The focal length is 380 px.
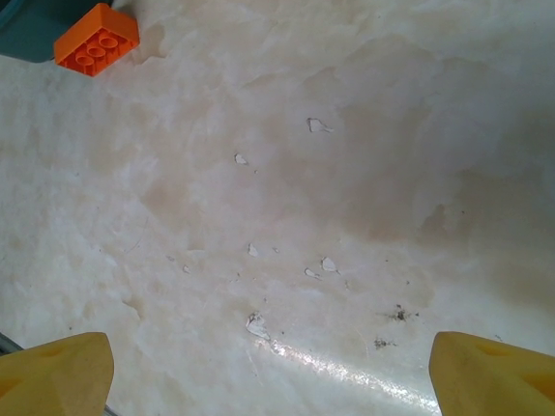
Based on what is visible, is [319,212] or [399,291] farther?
[319,212]

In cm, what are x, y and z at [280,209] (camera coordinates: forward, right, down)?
(20.9, 0.2, 0.1)

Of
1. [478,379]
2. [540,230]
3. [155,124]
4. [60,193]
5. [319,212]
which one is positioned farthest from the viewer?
[60,193]

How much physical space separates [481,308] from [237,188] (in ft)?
0.454

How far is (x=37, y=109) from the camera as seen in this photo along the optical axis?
0.368 meters

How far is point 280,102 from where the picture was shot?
21.2cm

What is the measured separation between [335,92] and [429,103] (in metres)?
0.047

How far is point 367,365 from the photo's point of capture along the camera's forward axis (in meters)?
0.179

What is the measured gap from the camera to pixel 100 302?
11.70 inches

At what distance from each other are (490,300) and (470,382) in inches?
3.48

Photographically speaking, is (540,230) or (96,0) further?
(96,0)

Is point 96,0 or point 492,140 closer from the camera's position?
point 492,140

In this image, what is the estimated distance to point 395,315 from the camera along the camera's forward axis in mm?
173

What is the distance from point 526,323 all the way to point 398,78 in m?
0.116

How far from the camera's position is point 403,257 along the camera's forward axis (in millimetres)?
173

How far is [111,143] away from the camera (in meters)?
0.297

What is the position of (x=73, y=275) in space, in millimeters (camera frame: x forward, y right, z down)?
(319, -174, 58)

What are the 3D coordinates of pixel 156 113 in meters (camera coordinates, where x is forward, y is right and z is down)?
(0.270, -0.087, -0.068)

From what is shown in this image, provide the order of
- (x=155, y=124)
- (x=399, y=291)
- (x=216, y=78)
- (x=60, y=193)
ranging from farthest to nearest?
(x=60, y=193) > (x=155, y=124) > (x=216, y=78) > (x=399, y=291)

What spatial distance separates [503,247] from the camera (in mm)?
152

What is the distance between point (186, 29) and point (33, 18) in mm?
123

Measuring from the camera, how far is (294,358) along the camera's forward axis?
0.200m
